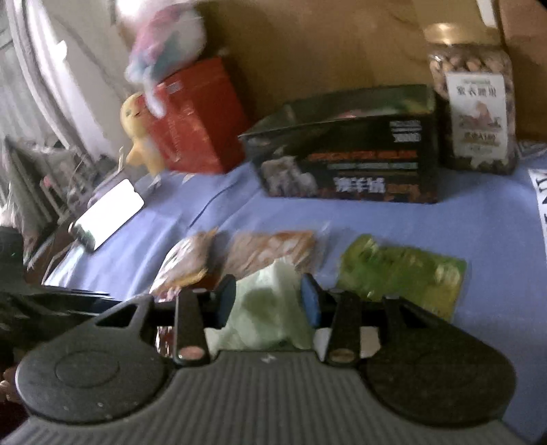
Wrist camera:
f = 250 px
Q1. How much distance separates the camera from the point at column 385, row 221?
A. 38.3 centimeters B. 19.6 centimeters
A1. B. 19.6 centimeters

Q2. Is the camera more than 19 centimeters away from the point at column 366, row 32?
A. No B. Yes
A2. B. Yes

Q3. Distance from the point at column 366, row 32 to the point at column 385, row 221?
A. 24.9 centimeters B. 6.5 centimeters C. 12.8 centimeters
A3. A. 24.9 centimeters

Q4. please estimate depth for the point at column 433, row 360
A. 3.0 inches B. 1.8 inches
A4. B. 1.8 inches

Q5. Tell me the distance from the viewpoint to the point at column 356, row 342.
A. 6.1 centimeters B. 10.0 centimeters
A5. A. 6.1 centimeters

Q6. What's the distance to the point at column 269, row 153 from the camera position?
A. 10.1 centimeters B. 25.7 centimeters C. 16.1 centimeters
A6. B. 25.7 centimeters

